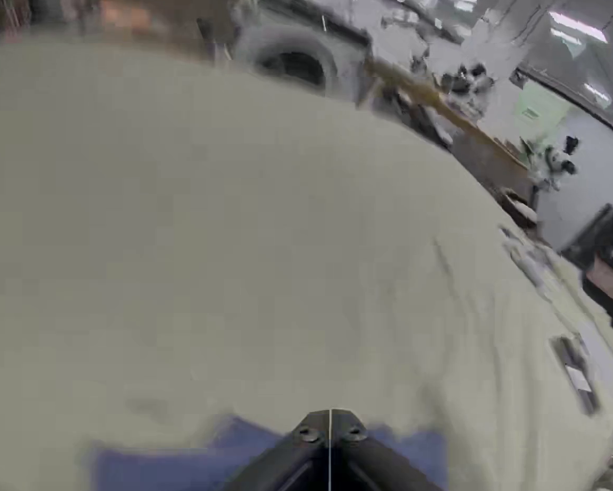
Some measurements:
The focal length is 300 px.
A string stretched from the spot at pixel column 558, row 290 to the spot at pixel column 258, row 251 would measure 74.8 centimeters.
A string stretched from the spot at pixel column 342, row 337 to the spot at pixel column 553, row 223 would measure 489.1 centimeters.
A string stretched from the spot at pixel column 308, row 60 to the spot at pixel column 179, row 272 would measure 136.9 centimeters.
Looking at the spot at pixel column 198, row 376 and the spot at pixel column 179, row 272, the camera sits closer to the spot at pixel column 198, row 376.
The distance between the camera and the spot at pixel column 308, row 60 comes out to 126.3 centimeters.
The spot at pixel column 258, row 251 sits 28.9 centimeters from the camera.
